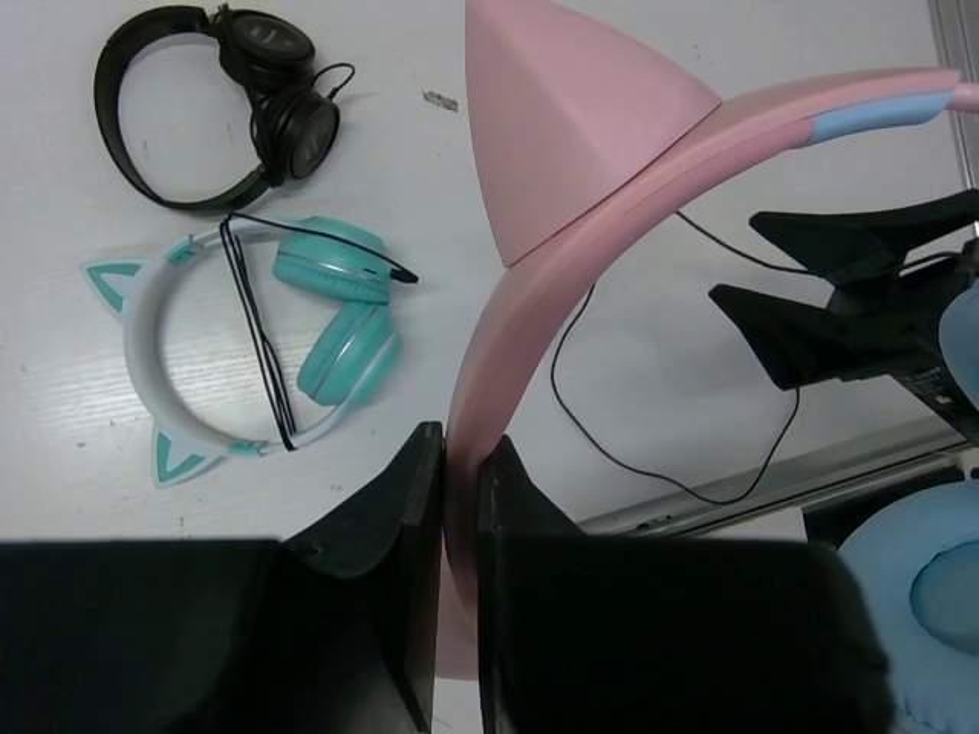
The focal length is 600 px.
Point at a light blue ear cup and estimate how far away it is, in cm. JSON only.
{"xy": [358, 332], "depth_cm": 41.8}
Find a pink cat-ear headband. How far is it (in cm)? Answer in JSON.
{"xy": [597, 136], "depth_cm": 9.8}
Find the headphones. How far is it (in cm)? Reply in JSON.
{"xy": [266, 54], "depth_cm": 43.0}
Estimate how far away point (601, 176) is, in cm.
9.9
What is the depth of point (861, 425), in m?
0.609
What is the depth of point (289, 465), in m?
0.478
